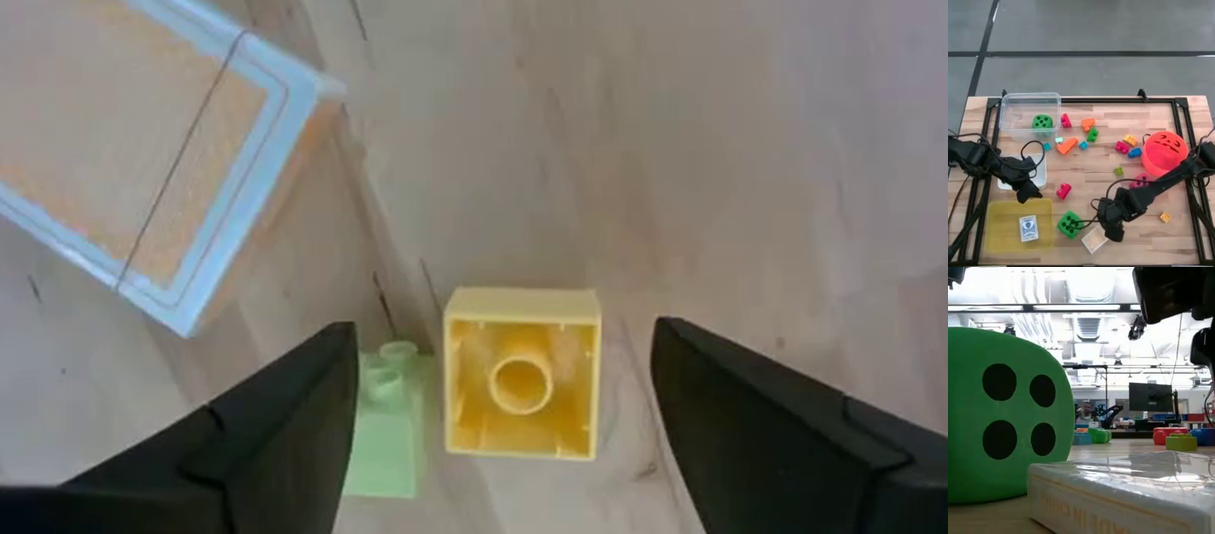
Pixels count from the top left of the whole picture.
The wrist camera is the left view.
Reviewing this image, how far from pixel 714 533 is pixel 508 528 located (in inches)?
3.44

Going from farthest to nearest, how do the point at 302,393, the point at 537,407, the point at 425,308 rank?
the point at 425,308
the point at 537,407
the point at 302,393

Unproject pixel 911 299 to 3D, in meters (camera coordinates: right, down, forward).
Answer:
(0.096, 0.007, 0.141)

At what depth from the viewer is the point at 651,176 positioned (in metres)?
0.140

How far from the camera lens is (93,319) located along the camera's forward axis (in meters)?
0.165

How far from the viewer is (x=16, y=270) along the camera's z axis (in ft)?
0.537

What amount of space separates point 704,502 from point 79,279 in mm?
156

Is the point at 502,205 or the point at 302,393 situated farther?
the point at 502,205

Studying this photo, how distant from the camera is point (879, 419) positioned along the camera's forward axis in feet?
0.230

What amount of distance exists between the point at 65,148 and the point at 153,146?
2.1 centimetres

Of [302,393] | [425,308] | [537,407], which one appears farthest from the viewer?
[425,308]

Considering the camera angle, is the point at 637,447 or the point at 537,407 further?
the point at 637,447

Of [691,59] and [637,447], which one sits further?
[637,447]

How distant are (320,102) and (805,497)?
0.353ft

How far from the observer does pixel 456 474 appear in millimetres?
164

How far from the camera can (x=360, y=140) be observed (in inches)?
5.73

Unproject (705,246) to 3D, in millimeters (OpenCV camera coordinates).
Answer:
(52, -5, 143)

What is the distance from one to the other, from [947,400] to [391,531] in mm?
137

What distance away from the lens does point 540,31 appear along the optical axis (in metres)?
0.135

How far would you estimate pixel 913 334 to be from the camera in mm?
142

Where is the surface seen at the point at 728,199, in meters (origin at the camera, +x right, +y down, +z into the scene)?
(0.056, -0.015, 0.140)

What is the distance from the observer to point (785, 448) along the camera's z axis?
0.072 metres

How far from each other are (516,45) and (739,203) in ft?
0.195
